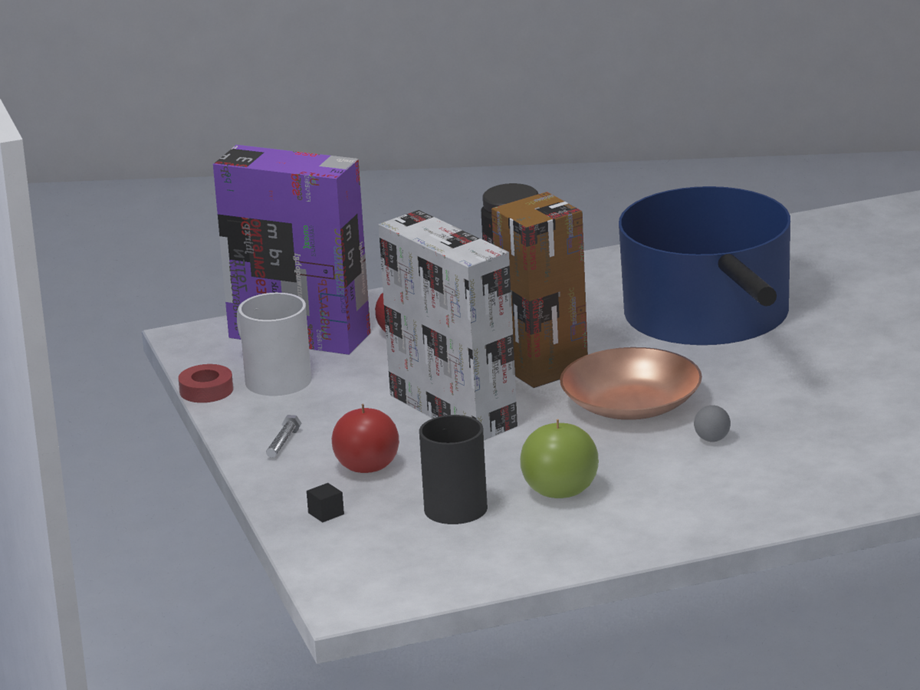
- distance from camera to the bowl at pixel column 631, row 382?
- 3.68 m
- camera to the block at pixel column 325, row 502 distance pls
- 3.42 m
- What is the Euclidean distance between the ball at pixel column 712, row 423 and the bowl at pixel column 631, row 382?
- 0.18 m
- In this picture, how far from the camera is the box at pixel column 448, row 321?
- 3.54 m
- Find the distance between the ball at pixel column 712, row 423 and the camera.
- 3.52 m
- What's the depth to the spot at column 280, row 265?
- 3.77 m
